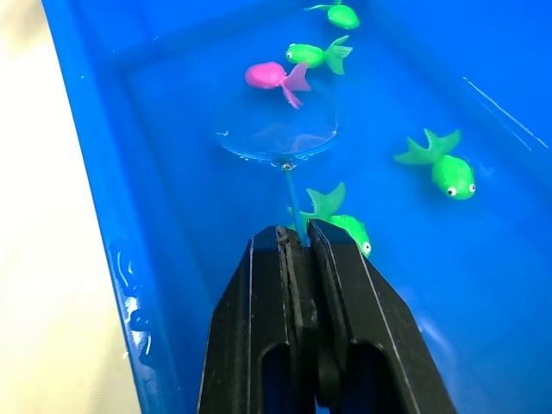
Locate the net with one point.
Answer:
(276, 143)

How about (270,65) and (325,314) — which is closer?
(325,314)

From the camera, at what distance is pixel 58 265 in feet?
0.536

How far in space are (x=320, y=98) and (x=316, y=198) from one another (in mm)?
61

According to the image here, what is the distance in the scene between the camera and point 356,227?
0.136m

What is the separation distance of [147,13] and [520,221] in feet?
0.736

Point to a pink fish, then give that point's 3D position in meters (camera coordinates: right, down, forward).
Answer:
[273, 78], at (-0.001, -0.065, 0.175)

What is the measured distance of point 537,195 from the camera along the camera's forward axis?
0.505 feet

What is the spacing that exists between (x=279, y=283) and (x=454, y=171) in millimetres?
117

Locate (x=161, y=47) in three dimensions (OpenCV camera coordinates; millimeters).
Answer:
(-68, -93, 198)

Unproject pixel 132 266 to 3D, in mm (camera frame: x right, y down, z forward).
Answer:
(-38, 16, 88)

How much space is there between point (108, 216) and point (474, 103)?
0.593ft

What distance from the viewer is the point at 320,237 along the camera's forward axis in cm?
7.6

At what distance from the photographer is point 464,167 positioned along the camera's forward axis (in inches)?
5.79

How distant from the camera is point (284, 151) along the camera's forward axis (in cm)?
16.4

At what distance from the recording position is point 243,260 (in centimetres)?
7.1

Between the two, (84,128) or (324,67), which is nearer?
(84,128)

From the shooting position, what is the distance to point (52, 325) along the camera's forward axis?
151 millimetres
